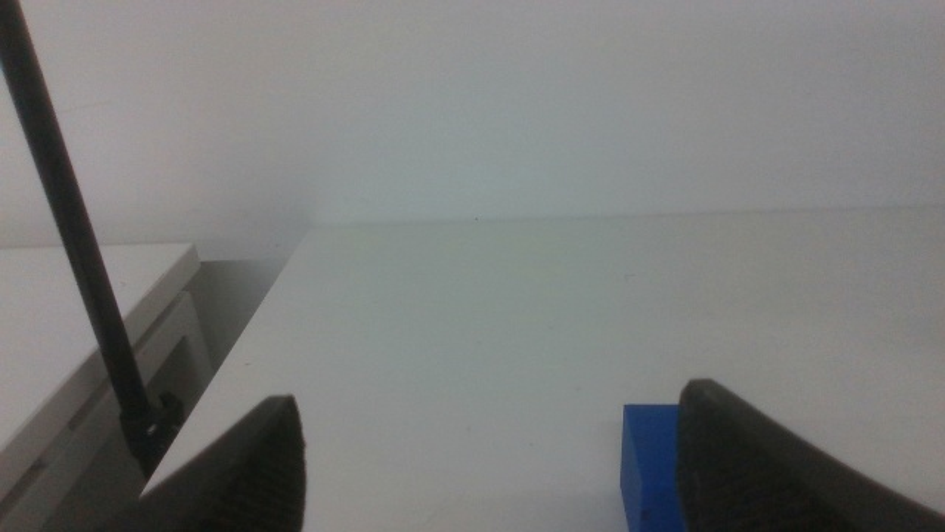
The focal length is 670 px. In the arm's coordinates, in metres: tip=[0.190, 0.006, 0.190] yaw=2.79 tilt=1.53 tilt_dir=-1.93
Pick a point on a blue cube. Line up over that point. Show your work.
Blue cube: at (648, 461)
Where the gripper would land: below the picture
Error right in the picture ≈ 0.062 m
Error up in the picture ≈ 0.118 m
Picture right, in the arm's axes = (cos(yaw), sin(yaw)) = (cos(2.79), sin(2.79)) = (-0.939, 0.344)
Picture up, in the arm's axes = (-sin(yaw), cos(yaw)) = (-0.344, -0.939)
Move = error right × picture right + error up × picture up = 0.062 × (-0.939, 0.344) + 0.118 × (-0.344, -0.939) = (-0.099, -0.089) m
Target = tip + move = (0.190, 0.006) + (-0.099, -0.089) = (0.091, -0.083) m
Distance to move = √((-0.099)² + (-0.089)²) = 0.133 m
Lined up before the move (within 0.02 m)? 0.133 ≥ 0.02, so no
